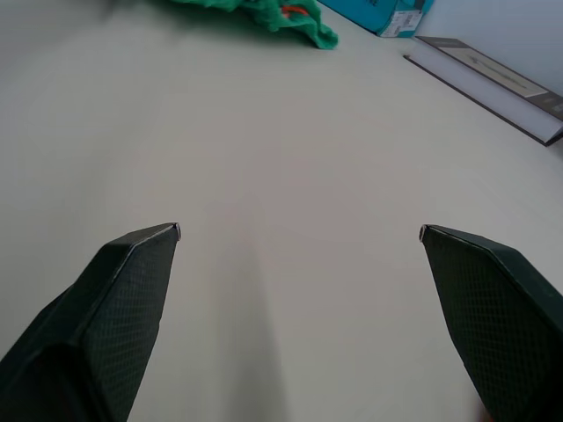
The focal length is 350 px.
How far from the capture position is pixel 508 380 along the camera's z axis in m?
0.063

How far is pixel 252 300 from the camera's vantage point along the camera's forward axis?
0.512 ft

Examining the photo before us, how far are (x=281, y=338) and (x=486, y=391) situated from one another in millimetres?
90

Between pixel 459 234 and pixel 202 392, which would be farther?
pixel 202 392

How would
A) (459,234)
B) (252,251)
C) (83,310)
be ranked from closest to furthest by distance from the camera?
(83,310) → (459,234) → (252,251)

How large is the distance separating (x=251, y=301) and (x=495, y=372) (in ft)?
0.347

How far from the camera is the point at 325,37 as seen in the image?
1.508 ft

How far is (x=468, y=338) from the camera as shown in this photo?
0.248 feet

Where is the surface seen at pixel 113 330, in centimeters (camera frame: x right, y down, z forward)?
(-3.1, 2.2, 6.1)

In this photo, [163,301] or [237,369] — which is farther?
[237,369]

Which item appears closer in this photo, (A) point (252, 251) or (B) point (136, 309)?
(B) point (136, 309)

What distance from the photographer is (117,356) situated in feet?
0.204

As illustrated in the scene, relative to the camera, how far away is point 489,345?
0.224 ft

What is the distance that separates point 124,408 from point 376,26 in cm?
72.6

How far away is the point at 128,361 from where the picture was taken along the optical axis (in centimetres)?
6.6

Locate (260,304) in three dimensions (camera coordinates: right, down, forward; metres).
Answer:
(-0.010, 0.043, 0.156)

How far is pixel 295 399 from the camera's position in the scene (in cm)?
13.0

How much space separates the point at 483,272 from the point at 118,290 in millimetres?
73

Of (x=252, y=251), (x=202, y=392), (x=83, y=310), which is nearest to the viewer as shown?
(x=83, y=310)

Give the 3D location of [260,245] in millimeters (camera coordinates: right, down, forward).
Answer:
(-12, 19, 181)

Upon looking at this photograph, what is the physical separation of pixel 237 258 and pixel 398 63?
1.602ft

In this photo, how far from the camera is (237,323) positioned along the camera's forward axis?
0.146 meters
